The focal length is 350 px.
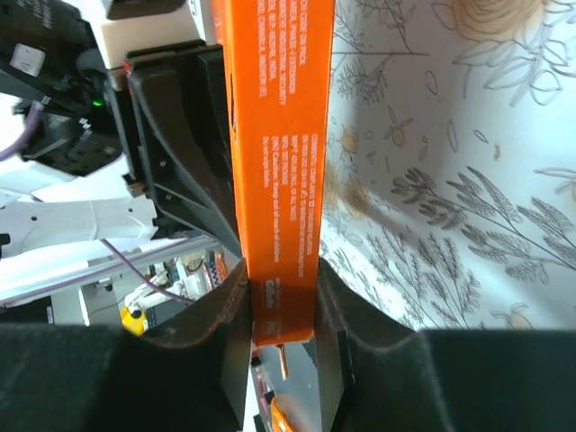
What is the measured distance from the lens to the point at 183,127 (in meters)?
0.194

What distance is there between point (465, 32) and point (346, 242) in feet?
0.528

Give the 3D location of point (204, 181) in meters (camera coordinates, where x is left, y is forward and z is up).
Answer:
(0.048, 0.204, 0.022)

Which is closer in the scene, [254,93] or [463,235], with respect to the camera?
[254,93]

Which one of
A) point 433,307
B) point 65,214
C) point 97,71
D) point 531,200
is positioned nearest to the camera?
point 531,200

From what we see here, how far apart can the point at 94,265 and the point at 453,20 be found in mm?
972

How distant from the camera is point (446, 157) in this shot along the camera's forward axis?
0.151 m

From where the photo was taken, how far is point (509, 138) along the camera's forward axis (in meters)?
0.123

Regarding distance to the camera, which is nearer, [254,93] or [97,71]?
[254,93]

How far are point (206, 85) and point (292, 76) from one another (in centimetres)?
12.8

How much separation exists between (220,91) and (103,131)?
0.137 meters

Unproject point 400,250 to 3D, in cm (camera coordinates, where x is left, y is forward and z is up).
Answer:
(-6.4, 20.2, -1.8)

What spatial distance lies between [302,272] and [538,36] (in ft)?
0.337

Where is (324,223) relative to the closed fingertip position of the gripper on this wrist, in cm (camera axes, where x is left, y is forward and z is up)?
(-3.1, 14.1, 1.6)

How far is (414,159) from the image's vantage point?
171 millimetres

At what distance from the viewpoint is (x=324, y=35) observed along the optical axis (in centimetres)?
8.3

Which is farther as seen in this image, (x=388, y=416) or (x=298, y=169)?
(x=298, y=169)

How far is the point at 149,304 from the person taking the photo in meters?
1.556

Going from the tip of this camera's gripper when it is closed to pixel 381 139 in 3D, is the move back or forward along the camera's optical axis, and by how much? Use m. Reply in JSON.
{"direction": "forward", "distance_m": 0.042}

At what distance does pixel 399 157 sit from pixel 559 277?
0.088 m

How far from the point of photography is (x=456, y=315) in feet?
0.564

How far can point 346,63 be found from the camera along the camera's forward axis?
203 millimetres

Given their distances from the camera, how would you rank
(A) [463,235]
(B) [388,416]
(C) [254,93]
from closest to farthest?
(B) [388,416]
(C) [254,93]
(A) [463,235]

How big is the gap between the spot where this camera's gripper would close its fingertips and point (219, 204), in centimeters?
7.5

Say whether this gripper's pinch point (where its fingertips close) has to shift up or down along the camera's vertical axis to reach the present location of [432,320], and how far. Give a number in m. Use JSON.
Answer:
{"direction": "down", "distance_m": 0.035}

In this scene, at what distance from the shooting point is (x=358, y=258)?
251mm

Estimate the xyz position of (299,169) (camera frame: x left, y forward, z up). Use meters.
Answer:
(-0.003, 0.101, 0.014)
